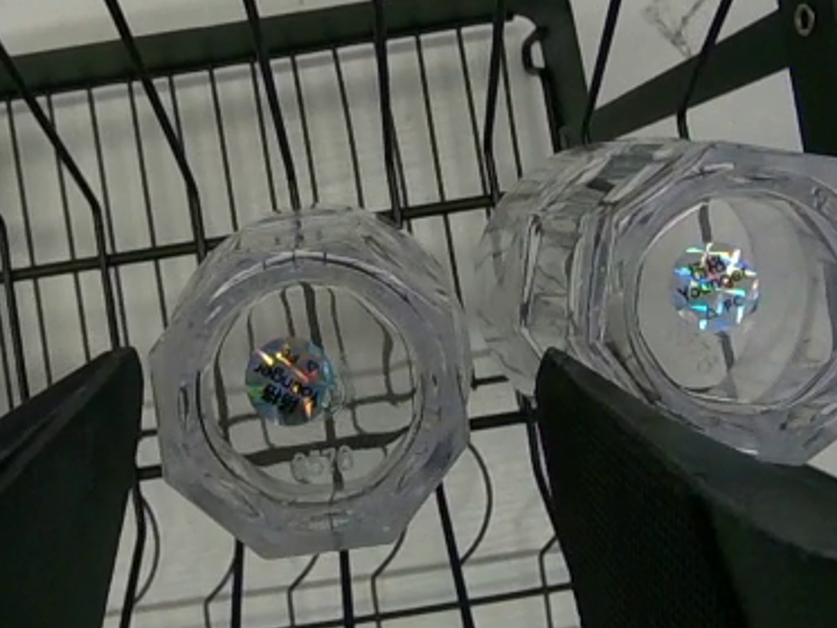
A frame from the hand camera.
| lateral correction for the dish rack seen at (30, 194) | 13.4 centimeters to the left |
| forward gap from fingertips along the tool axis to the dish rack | 17.7 centimeters |
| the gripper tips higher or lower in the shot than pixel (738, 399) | higher |
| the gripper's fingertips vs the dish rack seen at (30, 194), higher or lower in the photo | lower |
